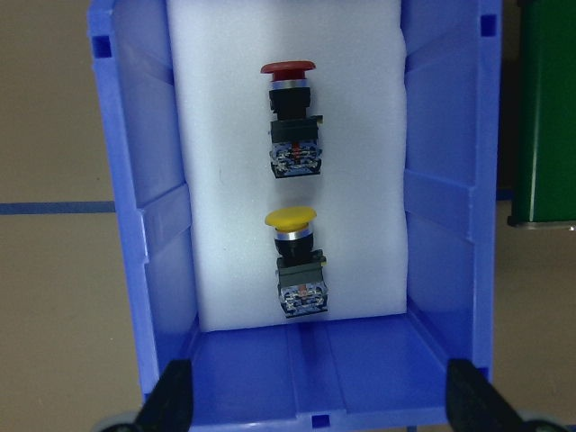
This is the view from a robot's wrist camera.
[request] What distance separates the surface at (149,296) from the camera? A rough figure will do.
[reply] 23 cm
[request] What's the depth to the surface at (469,404)? A rough figure will do.
[reply] 13 cm
[request] What distance separates the surface at (86,348) from the camera? A rough figure will do.
[reply] 38 cm
[request] Estimate depth: the surface at (187,166). A rough figure will do.
[reply] 32 cm
